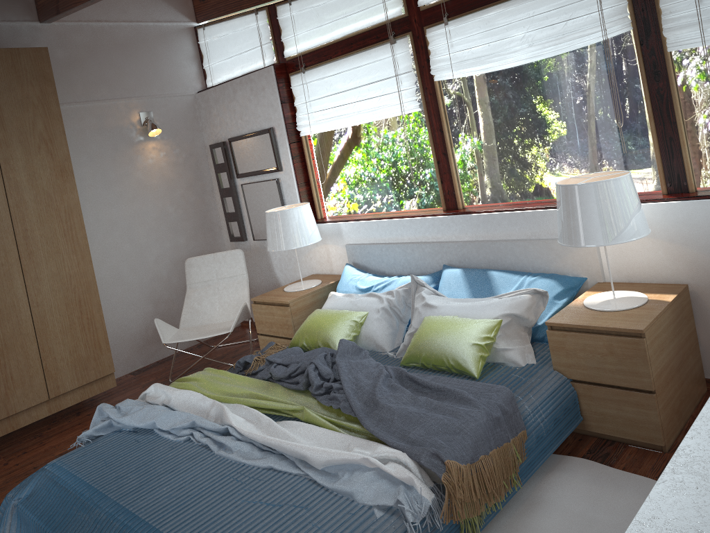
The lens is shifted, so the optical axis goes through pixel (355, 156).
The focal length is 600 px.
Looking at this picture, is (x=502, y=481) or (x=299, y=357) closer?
(x=502, y=481)

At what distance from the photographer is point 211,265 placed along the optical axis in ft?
16.2

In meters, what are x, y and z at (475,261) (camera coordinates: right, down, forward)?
(0.73, 0.63, 3.66)

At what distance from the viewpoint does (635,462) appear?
95.3 inches

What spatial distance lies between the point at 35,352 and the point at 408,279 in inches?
95.7

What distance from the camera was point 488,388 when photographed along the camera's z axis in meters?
2.42

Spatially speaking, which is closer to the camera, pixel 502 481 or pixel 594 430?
pixel 502 481

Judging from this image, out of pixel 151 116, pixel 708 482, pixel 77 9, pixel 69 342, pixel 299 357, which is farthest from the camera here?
pixel 151 116

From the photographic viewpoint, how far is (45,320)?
12.9 ft

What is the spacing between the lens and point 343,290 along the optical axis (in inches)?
160

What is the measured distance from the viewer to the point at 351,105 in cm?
437

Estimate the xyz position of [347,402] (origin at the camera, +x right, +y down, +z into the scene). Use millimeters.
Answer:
(-30, 1026, 2530)

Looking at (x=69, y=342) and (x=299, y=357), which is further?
(x=69, y=342)

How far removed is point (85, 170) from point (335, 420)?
3.26 metres

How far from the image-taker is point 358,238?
173 inches

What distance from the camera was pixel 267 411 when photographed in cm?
276

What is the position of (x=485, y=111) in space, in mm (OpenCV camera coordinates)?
(786, -273, 3657)

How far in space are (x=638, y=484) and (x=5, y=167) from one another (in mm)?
3850

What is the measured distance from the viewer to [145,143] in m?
5.20

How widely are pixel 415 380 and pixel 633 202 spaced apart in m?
1.22

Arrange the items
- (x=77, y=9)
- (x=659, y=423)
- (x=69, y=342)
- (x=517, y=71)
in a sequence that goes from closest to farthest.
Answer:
(x=659, y=423) < (x=517, y=71) < (x=69, y=342) < (x=77, y=9)

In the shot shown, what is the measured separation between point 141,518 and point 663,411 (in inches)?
81.3

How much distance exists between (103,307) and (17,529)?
2.27 meters
